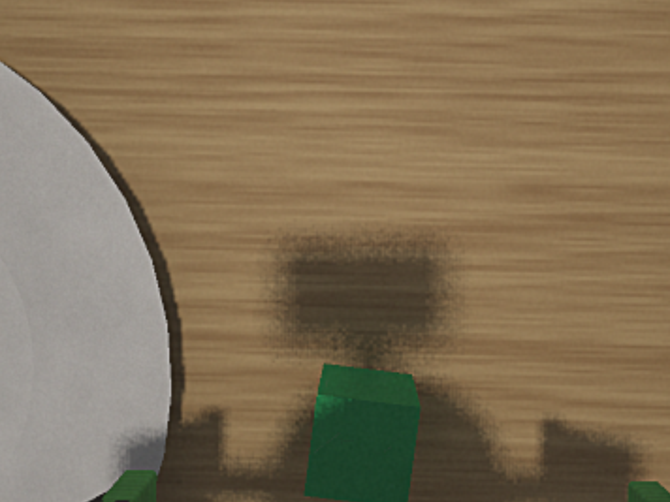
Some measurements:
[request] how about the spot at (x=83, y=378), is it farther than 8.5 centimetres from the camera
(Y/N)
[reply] Y
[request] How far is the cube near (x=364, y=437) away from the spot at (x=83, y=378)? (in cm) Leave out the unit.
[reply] 9.8
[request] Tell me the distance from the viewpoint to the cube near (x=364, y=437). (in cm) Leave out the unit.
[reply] 18.8
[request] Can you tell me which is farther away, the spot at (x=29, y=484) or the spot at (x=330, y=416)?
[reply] spot at (x=29, y=484)
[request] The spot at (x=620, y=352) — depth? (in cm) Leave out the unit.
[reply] 21.3
